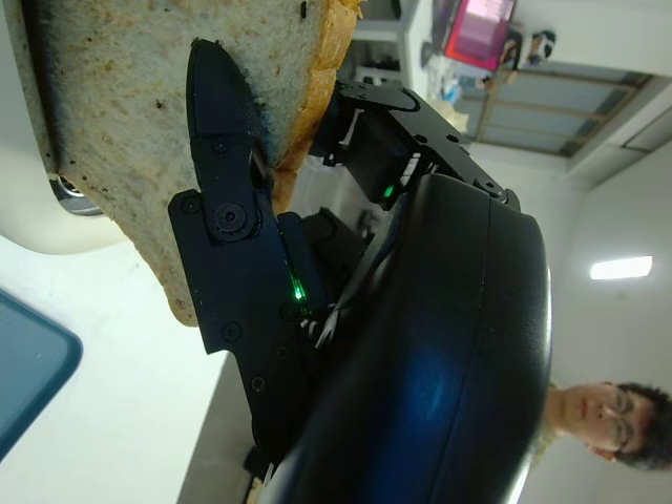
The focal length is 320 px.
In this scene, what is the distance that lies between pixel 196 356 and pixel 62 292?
26.6cm

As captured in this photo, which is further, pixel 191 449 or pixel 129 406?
pixel 191 449

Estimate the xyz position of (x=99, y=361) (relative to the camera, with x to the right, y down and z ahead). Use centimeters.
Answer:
(-25.9, 12.9, 35.7)

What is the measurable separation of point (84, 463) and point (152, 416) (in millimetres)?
100

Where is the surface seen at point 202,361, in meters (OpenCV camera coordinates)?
(-0.214, 0.194, 0.542)

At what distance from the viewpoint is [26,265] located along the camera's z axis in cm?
26.8

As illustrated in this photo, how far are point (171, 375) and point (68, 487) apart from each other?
6.49 inches

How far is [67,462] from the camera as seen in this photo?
352 millimetres

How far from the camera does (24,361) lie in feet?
0.933

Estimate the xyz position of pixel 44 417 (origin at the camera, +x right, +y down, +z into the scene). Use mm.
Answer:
(-287, 172, 314)

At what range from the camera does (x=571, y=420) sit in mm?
1031

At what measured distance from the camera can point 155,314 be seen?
1.364 feet

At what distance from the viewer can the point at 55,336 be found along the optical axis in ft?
0.996

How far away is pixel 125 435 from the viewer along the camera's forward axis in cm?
42.7

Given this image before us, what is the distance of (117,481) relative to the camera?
0.437m

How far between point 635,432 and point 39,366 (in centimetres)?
149.0

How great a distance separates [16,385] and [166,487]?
40.6cm

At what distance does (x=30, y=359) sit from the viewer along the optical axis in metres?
0.288

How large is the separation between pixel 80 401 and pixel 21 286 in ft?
0.526
